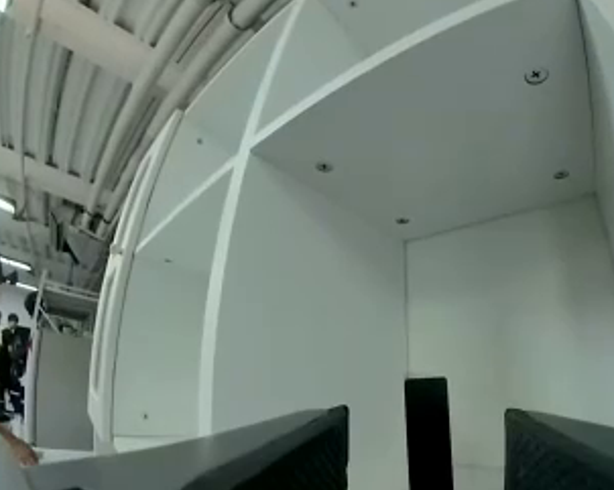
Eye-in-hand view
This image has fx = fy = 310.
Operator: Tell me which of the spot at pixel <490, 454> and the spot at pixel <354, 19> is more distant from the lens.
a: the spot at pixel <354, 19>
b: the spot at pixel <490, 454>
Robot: a: the spot at pixel <354, 19>
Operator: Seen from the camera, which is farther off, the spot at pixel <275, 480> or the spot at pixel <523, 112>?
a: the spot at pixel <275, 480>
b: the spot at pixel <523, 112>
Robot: b: the spot at pixel <523, 112>
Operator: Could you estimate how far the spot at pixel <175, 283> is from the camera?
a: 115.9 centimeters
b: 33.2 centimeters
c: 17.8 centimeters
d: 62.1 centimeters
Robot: d: 62.1 centimeters
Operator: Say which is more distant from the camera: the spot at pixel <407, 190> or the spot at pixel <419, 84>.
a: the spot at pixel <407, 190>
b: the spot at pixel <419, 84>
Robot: a: the spot at pixel <407, 190>
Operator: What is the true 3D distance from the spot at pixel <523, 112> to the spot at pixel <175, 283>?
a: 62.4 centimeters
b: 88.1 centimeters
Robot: a: 62.4 centimeters
